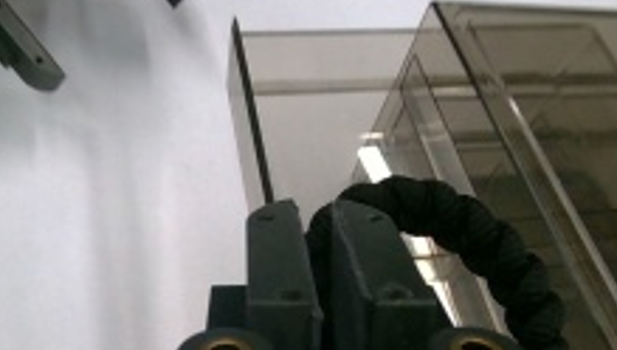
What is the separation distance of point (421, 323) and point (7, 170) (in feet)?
0.768

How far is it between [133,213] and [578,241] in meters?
0.174

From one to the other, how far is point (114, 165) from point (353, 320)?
21.4 cm

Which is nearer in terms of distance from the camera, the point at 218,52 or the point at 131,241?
the point at 131,241

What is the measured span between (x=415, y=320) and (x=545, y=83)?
0.203 m

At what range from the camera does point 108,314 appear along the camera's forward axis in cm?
22.9

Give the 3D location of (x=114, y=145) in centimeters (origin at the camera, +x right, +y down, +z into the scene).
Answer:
(-9.1, -1.4, 28.0)

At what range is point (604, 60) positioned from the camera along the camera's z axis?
0.253 meters

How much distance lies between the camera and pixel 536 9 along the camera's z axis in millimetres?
229

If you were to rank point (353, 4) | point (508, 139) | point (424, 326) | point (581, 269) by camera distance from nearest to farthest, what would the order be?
1. point (424, 326)
2. point (581, 269)
3. point (508, 139)
4. point (353, 4)

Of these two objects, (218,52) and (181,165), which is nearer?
(181,165)

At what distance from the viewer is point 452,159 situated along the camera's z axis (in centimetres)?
21.5

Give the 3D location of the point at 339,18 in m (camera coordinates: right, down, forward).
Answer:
(0.018, -0.093, 0.376)

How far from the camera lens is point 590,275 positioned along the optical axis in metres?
0.159

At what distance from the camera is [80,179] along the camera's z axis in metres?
0.264

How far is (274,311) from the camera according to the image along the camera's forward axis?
0.076 metres

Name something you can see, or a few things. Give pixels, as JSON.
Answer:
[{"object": "smoky clear box", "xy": [570, 153]}]

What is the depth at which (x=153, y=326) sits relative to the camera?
23.0 centimetres
